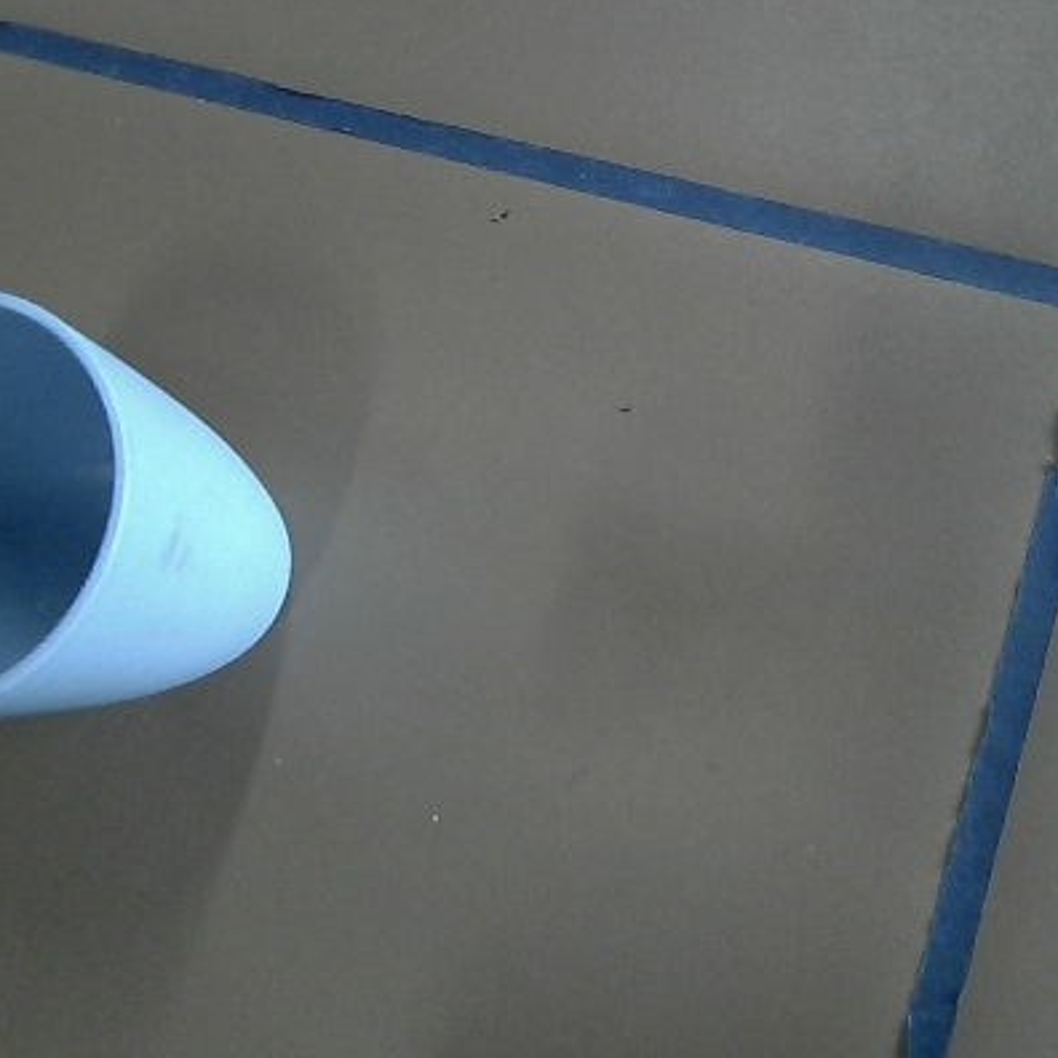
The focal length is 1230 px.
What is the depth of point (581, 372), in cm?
32.0
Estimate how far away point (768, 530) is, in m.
0.30
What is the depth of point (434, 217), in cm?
33.6
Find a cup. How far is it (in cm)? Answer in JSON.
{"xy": [6, 530], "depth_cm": 29.2}
